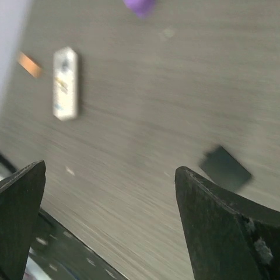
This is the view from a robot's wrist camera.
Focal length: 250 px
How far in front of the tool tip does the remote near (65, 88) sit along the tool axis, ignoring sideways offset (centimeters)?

~30.1 cm

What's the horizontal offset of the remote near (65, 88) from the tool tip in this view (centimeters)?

Left: 9.0 cm

